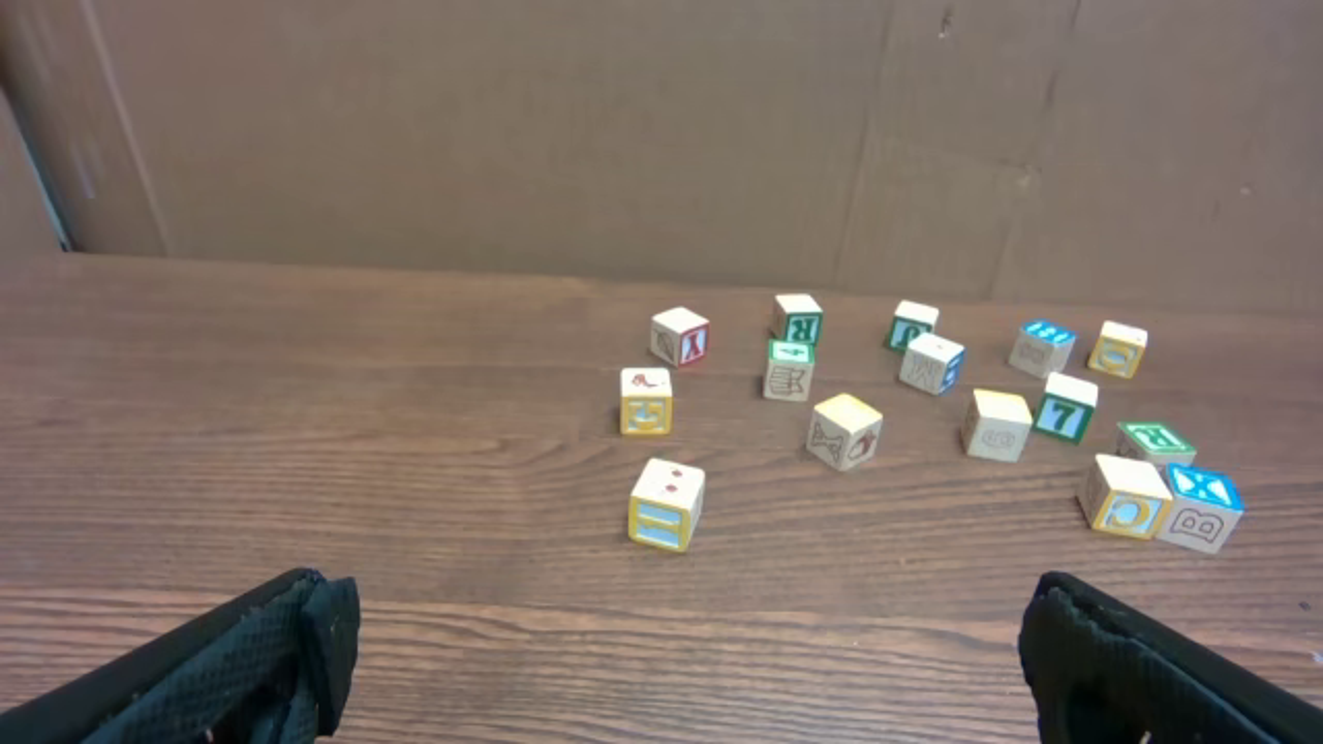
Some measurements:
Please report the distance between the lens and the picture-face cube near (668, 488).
approx. 32.5 centimetres
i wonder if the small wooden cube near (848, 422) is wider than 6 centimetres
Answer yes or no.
no
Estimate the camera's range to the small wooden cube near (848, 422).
approx. 38.3 centimetres
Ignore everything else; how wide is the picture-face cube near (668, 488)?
approx. 3.3 centimetres
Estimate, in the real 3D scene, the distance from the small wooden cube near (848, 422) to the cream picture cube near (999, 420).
approx. 9.4 centimetres
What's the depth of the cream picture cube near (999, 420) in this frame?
approx. 39.5 centimetres
